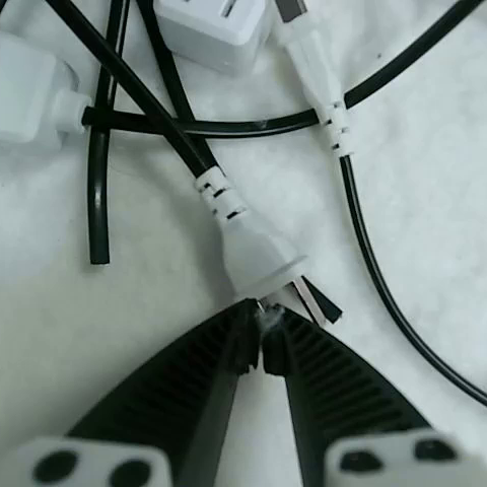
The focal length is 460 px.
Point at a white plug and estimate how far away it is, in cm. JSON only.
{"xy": [23, 103], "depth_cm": 12.4}
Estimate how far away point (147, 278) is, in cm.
13.8
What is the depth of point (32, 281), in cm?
13.9
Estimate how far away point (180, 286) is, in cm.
13.8
